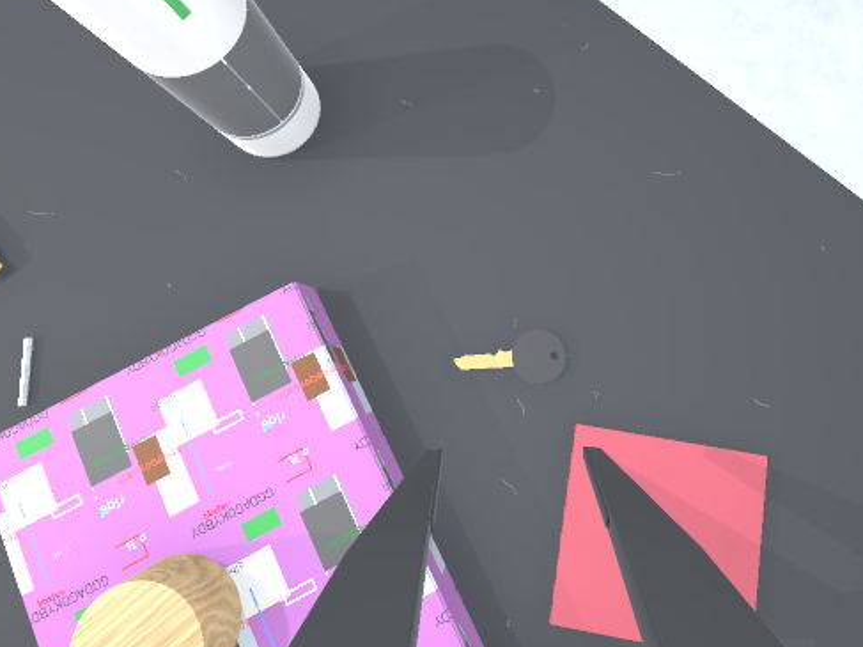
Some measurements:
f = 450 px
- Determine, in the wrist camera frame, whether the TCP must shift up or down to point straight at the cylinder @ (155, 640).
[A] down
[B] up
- A
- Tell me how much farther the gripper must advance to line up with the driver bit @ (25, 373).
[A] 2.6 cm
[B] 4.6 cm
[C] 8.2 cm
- C
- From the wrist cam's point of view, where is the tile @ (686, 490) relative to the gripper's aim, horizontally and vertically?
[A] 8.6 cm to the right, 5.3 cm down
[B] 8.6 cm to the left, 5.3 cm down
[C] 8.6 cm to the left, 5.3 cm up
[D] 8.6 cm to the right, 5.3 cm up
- A
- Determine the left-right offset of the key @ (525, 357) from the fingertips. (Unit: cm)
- 1.1 cm to the right.
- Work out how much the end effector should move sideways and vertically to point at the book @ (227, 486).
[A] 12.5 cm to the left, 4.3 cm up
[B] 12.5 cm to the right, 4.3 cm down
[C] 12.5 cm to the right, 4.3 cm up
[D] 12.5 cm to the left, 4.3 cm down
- D
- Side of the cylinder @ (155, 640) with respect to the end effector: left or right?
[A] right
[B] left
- B
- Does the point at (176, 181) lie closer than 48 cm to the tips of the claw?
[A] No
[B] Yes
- B
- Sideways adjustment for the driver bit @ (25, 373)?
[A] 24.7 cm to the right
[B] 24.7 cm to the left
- B
